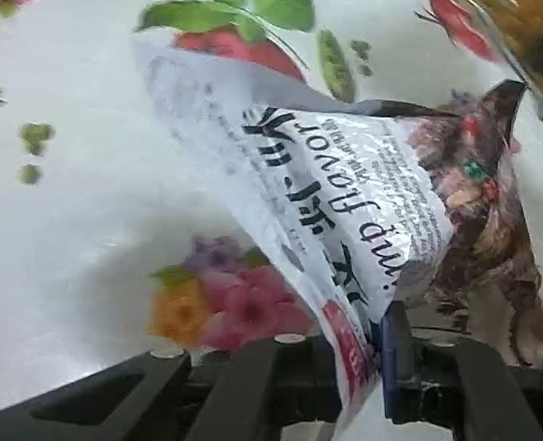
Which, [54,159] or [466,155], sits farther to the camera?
[54,159]

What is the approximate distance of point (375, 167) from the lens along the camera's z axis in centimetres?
15.1

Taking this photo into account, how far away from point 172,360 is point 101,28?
17.9 centimetres

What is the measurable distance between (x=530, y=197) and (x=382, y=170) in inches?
6.75

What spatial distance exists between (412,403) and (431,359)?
1.0cm

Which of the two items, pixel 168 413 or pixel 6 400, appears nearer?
pixel 168 413

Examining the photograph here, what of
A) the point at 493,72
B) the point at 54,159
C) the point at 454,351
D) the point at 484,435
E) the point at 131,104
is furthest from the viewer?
the point at 493,72

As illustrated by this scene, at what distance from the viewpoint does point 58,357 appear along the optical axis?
0.163 meters

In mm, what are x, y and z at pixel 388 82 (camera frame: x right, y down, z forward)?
(60, -72, 281)

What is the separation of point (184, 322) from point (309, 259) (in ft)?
0.239

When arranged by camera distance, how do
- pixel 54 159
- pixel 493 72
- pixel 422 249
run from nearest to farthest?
pixel 422 249
pixel 54 159
pixel 493 72

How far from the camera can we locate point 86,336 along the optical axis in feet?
0.556

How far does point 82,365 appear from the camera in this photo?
0.541 feet

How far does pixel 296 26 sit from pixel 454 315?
0.161 meters

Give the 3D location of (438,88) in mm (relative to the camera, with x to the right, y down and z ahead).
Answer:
(91, -73, 295)

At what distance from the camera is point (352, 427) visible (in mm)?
186

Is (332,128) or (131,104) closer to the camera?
(332,128)

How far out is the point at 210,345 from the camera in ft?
0.606

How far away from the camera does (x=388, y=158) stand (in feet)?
0.508

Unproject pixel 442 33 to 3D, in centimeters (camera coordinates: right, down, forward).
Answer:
(10.3, -11.6, 32.2)

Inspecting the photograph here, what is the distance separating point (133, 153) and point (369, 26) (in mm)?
163

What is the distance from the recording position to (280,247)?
0.124 m

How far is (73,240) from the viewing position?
0.183 meters
